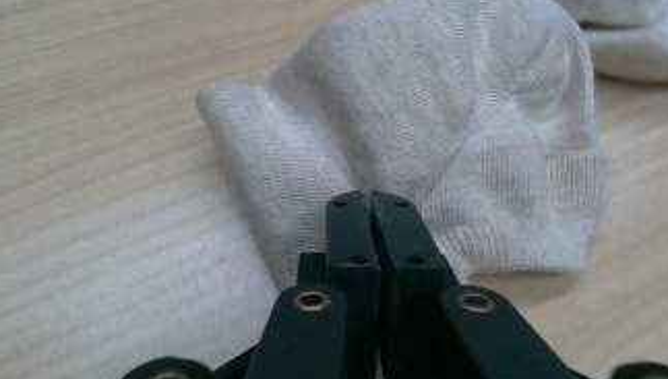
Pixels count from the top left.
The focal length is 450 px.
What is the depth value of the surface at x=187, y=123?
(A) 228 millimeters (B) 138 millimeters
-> (B) 138 millimeters
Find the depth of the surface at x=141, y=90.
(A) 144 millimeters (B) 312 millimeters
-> (A) 144 millimeters
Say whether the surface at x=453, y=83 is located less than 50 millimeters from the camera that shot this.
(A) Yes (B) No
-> (B) No
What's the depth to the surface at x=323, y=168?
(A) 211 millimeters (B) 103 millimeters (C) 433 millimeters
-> (B) 103 millimeters
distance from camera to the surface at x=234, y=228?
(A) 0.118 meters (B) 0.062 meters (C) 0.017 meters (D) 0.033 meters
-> (A) 0.118 meters
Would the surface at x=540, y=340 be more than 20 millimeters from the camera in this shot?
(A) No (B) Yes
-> (B) Yes
